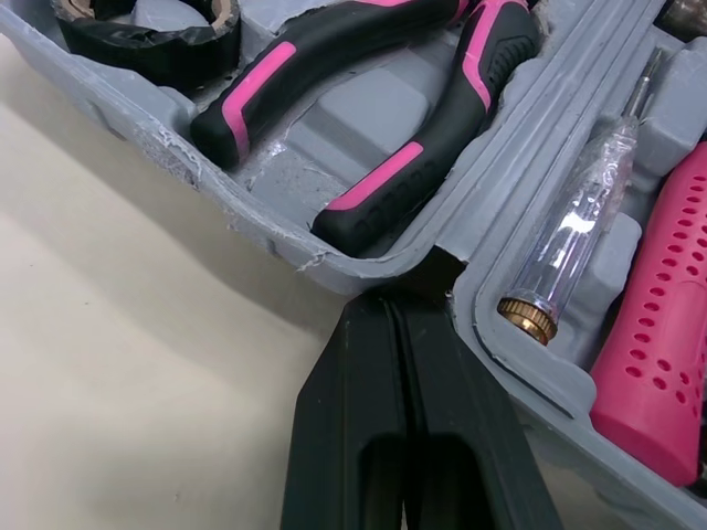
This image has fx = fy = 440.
range to point (23, 493): 79 mm
point (168, 285) depth value: 101 mm
depth at point (673, 486): 71 mm
farther from camera (point (541, 97) vs point (483, 400)): Point (541, 97)
spatial distance point (23, 493) to point (428, 155): 102 mm
point (52, 378) distance from viewpoint: 88 mm
point (428, 155) camera range: 97 mm
